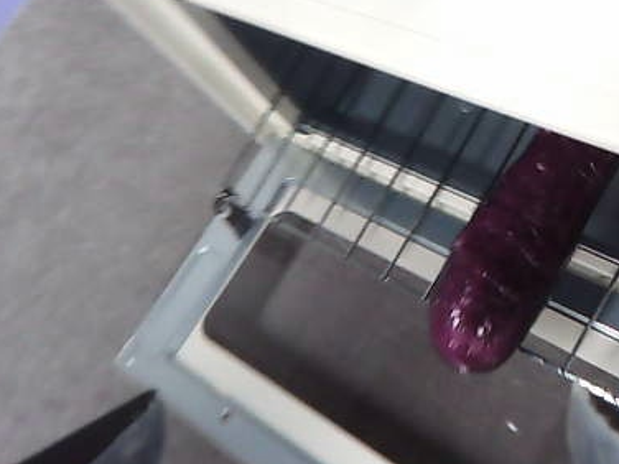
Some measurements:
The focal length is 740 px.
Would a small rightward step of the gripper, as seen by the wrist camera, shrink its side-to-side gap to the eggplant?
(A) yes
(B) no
(A) yes
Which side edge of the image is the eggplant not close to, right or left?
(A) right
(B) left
(B) left
